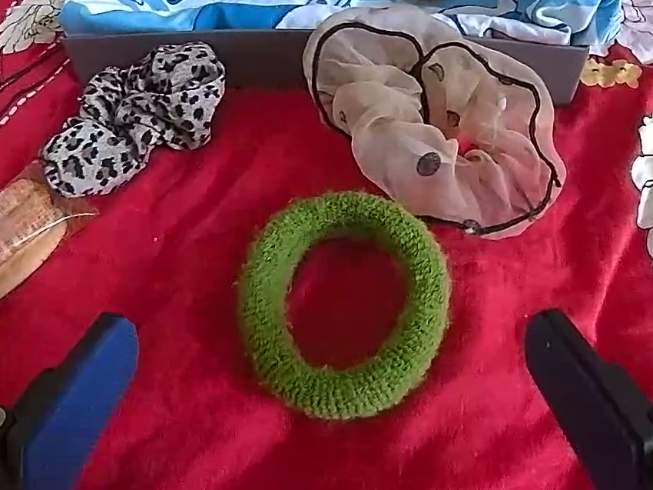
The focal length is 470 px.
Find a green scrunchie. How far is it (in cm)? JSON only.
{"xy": [375, 385], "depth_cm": 13.2}
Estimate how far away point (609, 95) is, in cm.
21.9
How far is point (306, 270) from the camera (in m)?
0.17
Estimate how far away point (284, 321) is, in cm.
15.0
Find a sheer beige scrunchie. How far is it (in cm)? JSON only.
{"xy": [409, 125], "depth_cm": 16.6}
